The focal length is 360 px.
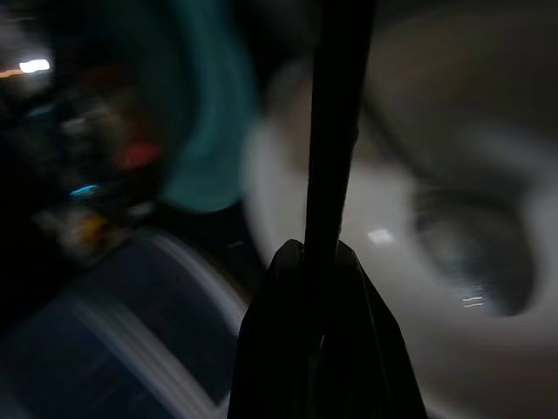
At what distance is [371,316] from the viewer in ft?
0.230

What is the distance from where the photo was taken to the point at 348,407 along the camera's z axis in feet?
0.201

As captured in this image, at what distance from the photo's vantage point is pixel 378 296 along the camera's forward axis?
7.5cm

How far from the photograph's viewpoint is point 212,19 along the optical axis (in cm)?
15.7

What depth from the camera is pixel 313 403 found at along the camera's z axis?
0.215 ft

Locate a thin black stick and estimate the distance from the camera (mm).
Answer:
(336,132), 66 mm
